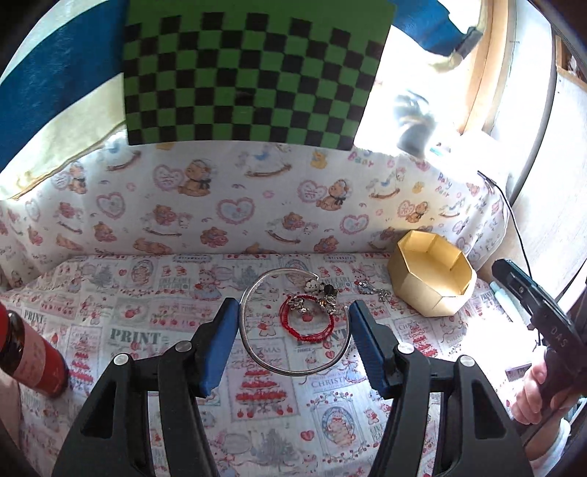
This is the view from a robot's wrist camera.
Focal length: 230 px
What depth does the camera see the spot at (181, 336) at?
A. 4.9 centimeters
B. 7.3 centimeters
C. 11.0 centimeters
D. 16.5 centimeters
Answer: D
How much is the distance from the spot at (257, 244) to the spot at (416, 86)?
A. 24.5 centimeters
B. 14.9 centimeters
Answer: A
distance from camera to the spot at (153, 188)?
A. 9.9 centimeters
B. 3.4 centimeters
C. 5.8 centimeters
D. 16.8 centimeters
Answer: D
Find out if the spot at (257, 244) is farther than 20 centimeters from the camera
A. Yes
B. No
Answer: A
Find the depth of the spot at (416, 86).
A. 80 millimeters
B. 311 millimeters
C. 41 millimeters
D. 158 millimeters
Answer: D
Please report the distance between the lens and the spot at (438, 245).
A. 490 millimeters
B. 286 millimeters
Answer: B
